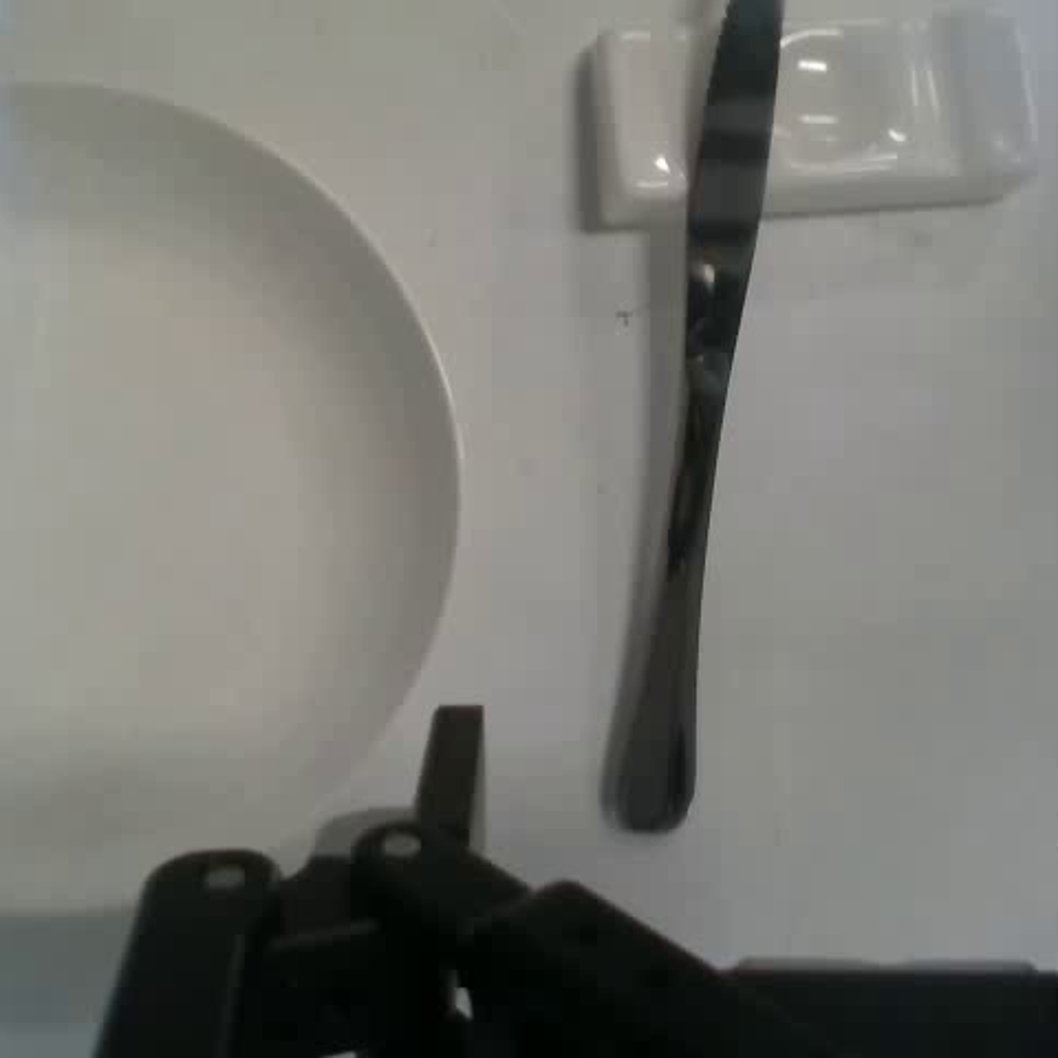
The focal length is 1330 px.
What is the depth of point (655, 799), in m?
0.308
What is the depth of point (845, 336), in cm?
31.5
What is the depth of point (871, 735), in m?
0.318
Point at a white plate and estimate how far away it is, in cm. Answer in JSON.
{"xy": [89, 488], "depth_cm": 30.0}
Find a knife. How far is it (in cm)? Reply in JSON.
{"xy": [686, 554], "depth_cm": 30.7}
